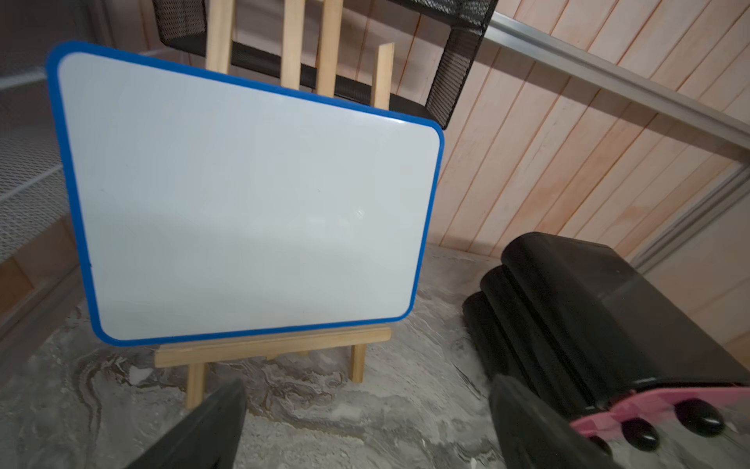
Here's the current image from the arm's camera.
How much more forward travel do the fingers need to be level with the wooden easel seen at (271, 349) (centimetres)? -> Approx. 11.3cm.
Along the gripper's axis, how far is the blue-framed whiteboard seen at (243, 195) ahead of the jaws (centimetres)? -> Approx. 12.8cm.
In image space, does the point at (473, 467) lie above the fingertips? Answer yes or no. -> No.
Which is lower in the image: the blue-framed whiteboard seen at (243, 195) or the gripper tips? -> The gripper tips.
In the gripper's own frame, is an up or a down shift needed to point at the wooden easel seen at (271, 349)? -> Down.
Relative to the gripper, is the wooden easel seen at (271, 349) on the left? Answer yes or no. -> Yes.
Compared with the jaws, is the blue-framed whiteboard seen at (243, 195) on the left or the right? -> Left.
